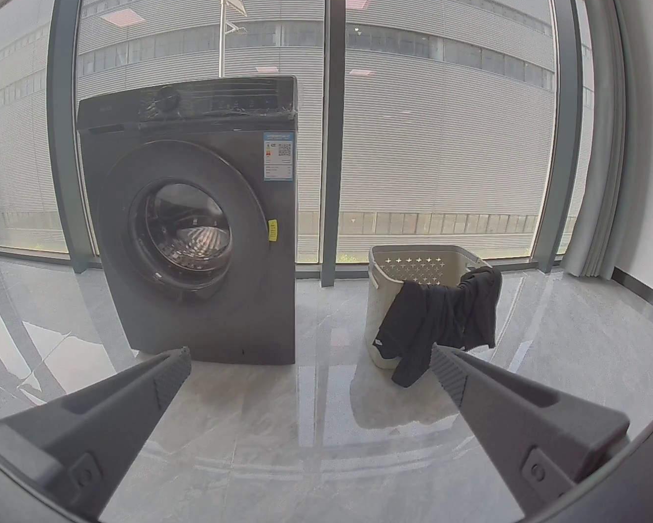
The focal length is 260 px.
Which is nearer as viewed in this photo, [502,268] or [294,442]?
[294,442]

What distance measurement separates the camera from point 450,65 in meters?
0.978

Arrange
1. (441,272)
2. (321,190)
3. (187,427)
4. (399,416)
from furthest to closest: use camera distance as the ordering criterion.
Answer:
(321,190), (441,272), (399,416), (187,427)

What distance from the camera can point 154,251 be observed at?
63.1 cm

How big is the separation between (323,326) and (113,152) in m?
0.906

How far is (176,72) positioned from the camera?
2.850ft

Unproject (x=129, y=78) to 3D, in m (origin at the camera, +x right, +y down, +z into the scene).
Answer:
(-0.966, -0.870, 0.841)

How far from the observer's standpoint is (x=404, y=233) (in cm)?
135.8

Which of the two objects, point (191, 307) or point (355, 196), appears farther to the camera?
point (355, 196)

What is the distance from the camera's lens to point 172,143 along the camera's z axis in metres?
0.449

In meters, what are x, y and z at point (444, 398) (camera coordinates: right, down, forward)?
(0.360, 0.424, 0.720)

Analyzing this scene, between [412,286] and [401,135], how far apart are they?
816mm

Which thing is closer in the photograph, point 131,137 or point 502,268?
point 131,137

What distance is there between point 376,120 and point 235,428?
1.287 metres

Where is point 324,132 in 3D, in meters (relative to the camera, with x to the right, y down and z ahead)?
(-0.004, -0.546, 1.005)

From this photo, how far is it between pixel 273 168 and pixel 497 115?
4.353 ft

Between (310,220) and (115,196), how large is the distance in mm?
873

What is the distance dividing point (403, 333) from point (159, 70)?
1.480 metres

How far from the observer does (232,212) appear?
54.1 centimetres

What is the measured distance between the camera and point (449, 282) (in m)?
0.950

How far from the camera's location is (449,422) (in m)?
0.642

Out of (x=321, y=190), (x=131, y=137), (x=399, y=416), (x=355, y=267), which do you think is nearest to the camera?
(x=131, y=137)

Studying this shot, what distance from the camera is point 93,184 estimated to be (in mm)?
493
